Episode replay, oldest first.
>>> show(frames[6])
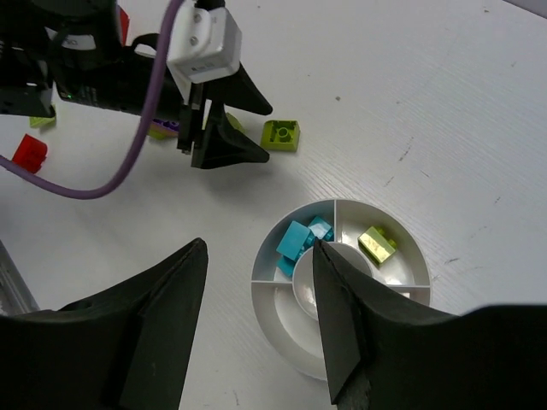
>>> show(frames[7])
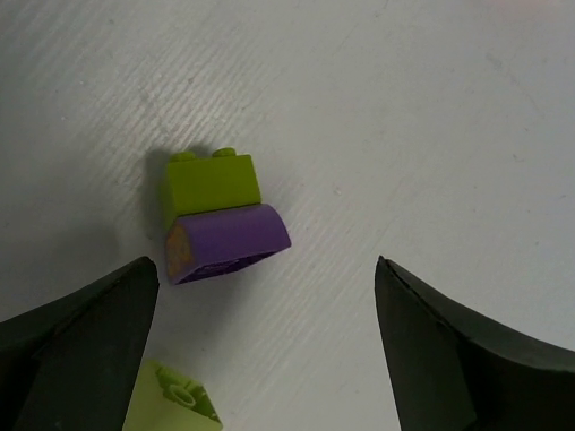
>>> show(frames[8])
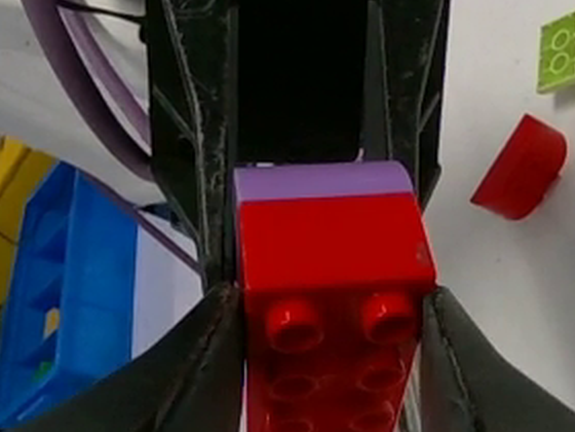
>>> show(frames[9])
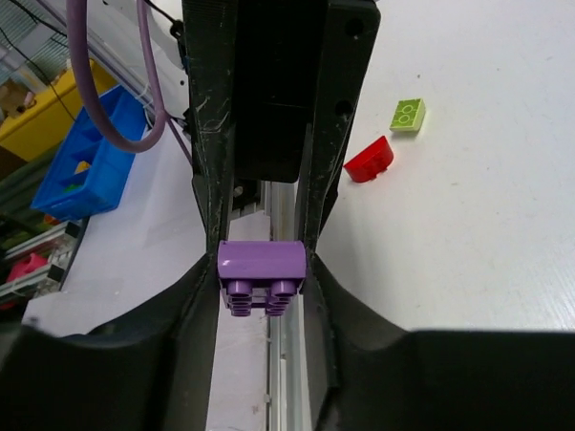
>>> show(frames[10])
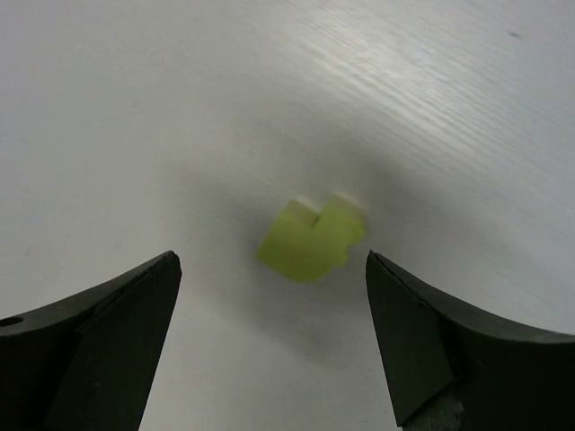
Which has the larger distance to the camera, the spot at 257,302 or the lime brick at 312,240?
the spot at 257,302
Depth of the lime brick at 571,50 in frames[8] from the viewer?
0.468 metres
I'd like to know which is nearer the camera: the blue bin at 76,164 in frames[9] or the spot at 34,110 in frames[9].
the blue bin at 76,164 in frames[9]
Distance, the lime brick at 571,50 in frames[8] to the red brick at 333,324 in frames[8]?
0.387 metres
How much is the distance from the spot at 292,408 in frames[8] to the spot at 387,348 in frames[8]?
0.026 metres
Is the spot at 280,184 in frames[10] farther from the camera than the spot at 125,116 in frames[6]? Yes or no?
no
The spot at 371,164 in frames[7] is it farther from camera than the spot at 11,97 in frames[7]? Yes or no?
yes
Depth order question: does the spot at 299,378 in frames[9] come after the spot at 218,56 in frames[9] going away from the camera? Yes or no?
yes
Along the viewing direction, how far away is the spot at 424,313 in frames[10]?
0.089 metres
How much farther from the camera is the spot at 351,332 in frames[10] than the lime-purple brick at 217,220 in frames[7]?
0.081 metres
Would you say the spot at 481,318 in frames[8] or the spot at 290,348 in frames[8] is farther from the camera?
the spot at 481,318 in frames[8]
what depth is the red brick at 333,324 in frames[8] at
0.137 metres
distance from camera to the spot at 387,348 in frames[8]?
0.144 metres
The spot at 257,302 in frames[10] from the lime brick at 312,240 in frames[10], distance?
0.077 metres
